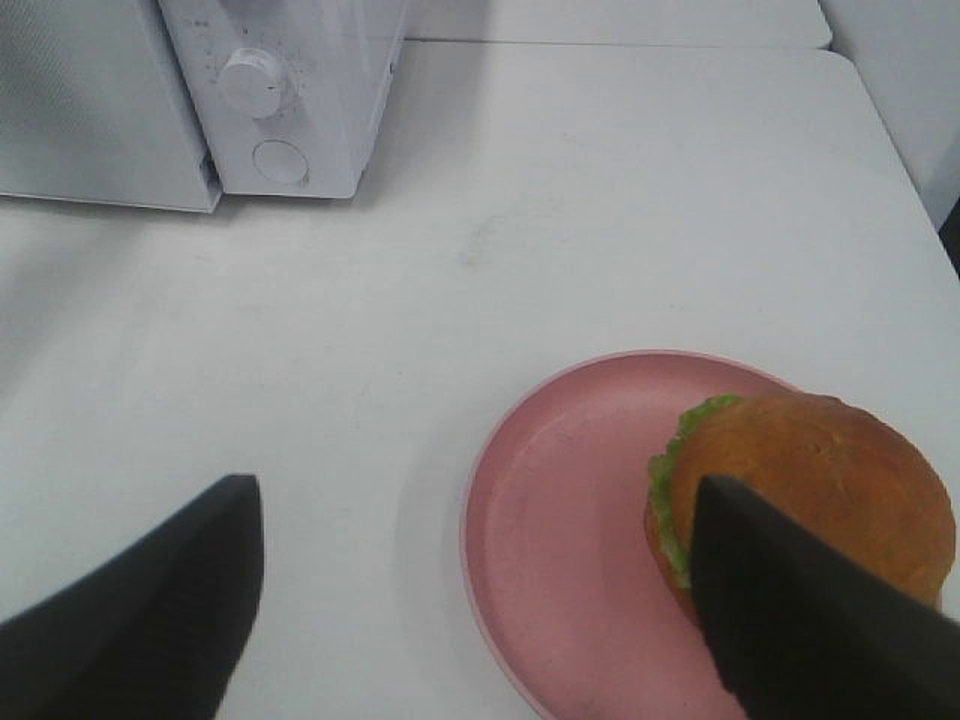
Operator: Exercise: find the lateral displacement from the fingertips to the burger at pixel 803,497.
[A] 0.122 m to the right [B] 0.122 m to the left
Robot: [A]
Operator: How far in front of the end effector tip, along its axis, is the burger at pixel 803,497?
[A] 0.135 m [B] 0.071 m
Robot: [A]
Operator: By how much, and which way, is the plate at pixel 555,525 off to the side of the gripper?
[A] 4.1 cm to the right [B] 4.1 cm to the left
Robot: [A]
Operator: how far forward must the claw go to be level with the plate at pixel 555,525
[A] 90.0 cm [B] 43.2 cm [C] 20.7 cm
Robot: [C]
